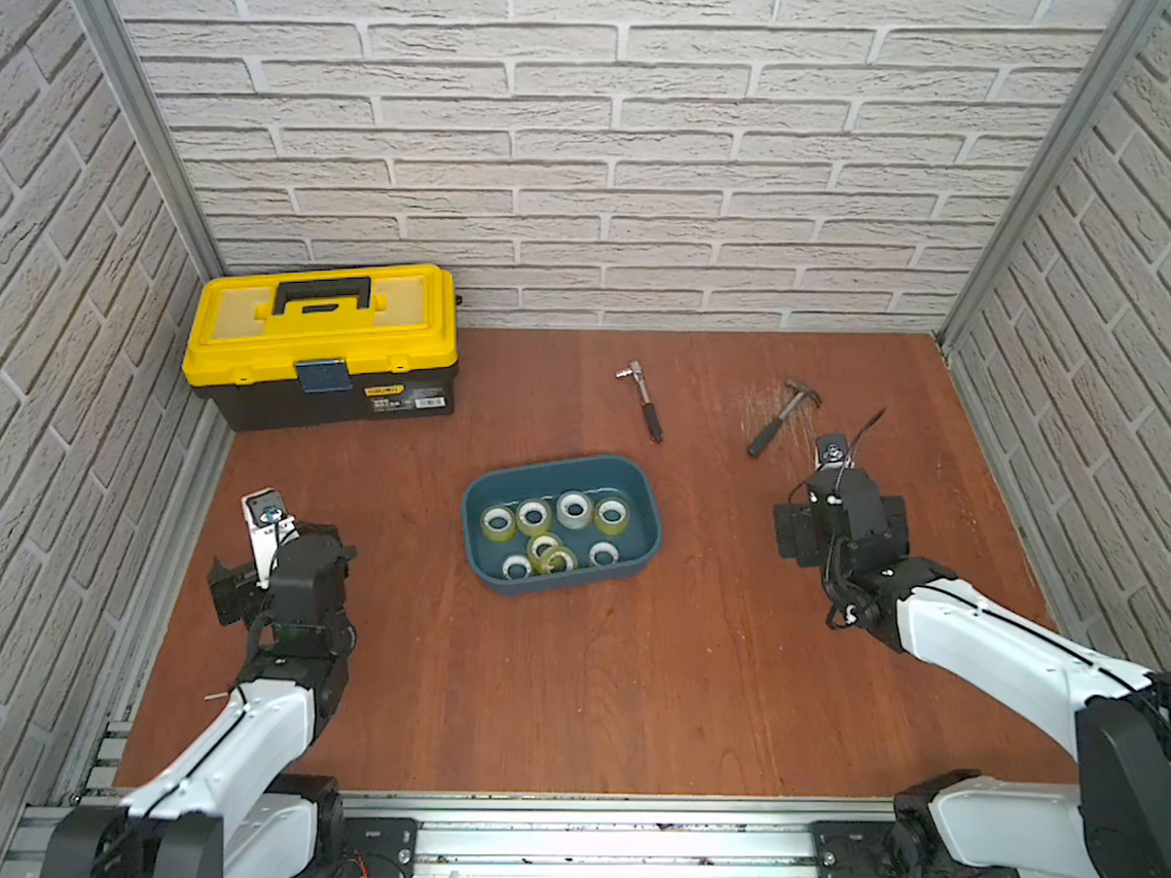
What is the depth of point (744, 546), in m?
0.99
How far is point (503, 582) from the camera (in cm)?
92.4
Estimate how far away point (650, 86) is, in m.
0.95
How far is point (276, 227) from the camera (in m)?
1.12
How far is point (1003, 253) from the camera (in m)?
1.10
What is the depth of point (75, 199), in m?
0.84
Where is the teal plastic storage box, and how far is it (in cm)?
(536, 526), 97.8 cm
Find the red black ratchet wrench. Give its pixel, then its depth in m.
(653, 419), 1.110 m
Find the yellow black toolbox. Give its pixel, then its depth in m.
(277, 348), 0.988 m
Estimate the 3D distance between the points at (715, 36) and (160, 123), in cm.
71.4
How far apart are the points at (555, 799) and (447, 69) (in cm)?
87.1
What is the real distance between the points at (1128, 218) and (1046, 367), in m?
0.23
